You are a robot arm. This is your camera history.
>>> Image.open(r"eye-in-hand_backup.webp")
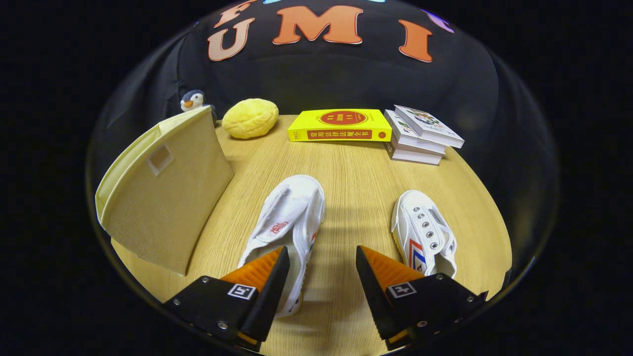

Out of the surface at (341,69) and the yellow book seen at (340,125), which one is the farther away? surface at (341,69)
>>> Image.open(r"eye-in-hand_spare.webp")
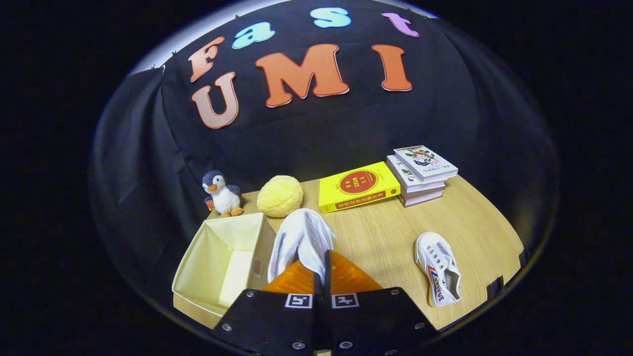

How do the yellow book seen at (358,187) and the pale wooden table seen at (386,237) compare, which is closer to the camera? pale wooden table
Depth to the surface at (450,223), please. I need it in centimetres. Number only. 34.1
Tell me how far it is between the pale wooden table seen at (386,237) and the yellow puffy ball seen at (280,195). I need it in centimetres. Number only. 33.8
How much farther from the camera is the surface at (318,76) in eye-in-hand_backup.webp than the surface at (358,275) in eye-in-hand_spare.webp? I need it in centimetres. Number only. 41.0
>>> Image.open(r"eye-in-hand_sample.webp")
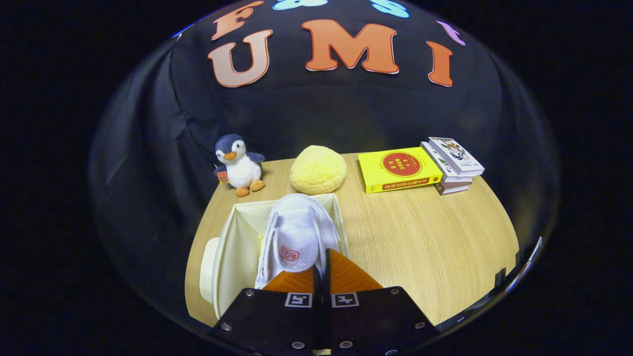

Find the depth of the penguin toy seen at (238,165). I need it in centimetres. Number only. 47.3
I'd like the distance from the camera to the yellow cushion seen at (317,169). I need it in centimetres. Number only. 42.3
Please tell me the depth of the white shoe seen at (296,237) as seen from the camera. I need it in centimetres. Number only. 14.2
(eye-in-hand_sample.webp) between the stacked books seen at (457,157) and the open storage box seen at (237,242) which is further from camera stacked books
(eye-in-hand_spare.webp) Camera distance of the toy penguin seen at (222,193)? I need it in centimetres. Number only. 56.7
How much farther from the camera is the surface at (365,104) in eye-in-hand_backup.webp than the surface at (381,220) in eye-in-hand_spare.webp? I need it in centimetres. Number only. 13.0
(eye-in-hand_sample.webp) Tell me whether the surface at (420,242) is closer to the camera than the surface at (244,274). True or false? false
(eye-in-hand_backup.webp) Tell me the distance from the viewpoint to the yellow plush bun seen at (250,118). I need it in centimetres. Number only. 36.2
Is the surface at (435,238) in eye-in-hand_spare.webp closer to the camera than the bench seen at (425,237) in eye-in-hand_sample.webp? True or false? true
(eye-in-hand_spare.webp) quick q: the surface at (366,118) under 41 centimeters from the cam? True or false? false
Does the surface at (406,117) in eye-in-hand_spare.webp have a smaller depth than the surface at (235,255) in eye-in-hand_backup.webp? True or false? false
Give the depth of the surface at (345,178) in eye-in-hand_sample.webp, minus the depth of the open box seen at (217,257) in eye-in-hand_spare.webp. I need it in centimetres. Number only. 19.4
